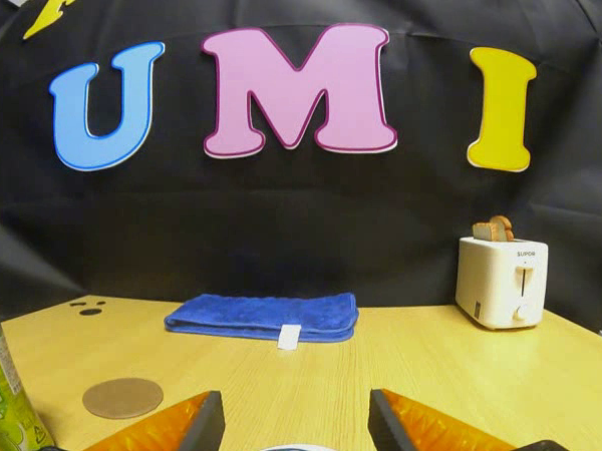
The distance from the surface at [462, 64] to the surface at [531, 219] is 0.417 m.
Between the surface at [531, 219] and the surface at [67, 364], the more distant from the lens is the surface at [531, 219].
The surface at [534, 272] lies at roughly 0.446 m from the camera.
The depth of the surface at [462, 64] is 0.536 m.
